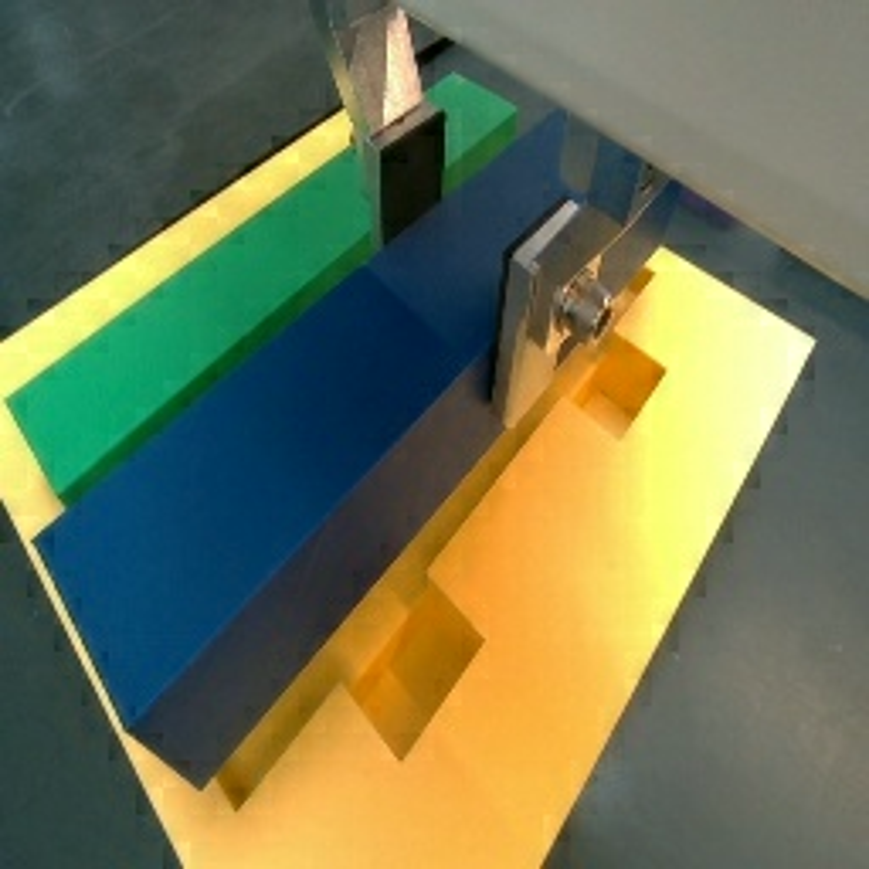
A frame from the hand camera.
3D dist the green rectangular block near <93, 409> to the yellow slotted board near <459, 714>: 121 mm
